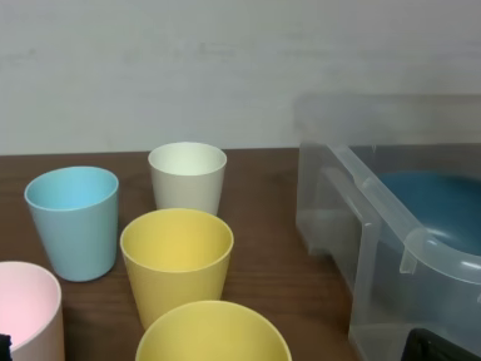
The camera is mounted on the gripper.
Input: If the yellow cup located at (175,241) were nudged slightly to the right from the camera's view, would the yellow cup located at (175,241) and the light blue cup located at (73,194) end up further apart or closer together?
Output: further apart
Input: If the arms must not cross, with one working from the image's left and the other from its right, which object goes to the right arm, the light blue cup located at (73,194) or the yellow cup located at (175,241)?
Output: the yellow cup
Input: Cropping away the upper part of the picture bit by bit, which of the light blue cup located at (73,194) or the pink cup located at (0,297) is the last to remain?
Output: the pink cup
